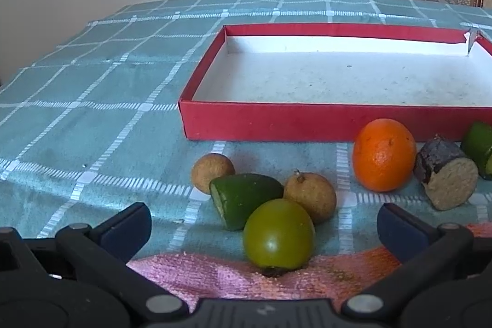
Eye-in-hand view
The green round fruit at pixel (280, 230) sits 14.5 cm from the camera.
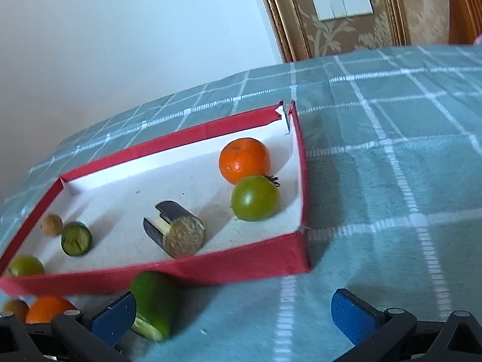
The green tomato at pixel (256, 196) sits 20.3 cm from the camera.
